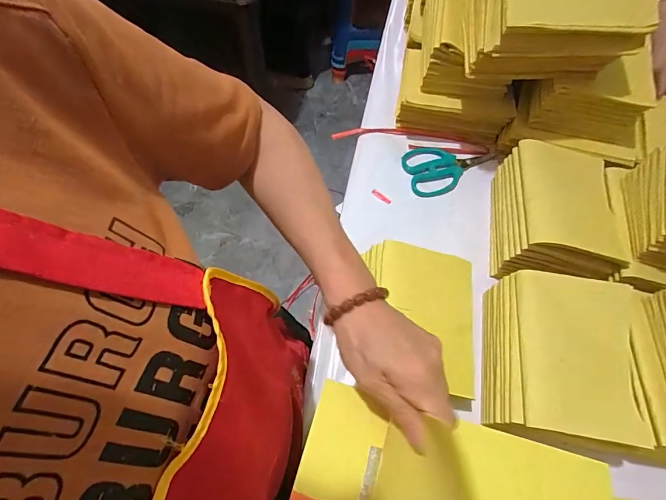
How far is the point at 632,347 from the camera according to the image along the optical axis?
0.37 meters

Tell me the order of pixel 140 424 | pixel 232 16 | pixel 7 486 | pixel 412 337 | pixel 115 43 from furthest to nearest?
pixel 232 16
pixel 412 337
pixel 115 43
pixel 140 424
pixel 7 486

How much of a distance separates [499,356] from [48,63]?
1.522 feet

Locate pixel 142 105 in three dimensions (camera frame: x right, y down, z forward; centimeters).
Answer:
(-10.7, -8.1, 20.7)

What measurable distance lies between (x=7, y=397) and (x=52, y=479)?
0.04 metres

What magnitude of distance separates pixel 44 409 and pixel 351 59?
2131 mm

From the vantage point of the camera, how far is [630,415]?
1.173 ft

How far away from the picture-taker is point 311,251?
28.9 cm

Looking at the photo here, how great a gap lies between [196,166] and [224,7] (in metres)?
1.10

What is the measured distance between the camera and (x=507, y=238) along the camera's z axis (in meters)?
0.46

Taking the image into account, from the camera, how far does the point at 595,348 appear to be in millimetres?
384

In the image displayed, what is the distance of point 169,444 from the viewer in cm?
17.2

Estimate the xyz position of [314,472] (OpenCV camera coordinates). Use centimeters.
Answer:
(-1.4, 17.0, 28.1)

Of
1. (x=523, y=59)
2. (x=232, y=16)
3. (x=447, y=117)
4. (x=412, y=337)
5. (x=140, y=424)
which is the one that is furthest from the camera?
(x=232, y=16)

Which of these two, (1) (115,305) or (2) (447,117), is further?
(2) (447,117)

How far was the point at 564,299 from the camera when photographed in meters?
0.40

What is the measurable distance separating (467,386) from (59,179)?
39.5cm

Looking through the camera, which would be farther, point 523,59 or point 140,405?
point 523,59

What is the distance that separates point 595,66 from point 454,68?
16.3 centimetres

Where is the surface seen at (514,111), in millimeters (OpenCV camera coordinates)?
(265, -203, 538)

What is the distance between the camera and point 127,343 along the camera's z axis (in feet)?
0.53

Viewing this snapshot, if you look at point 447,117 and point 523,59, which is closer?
point 523,59

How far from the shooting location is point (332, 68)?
6.373 ft
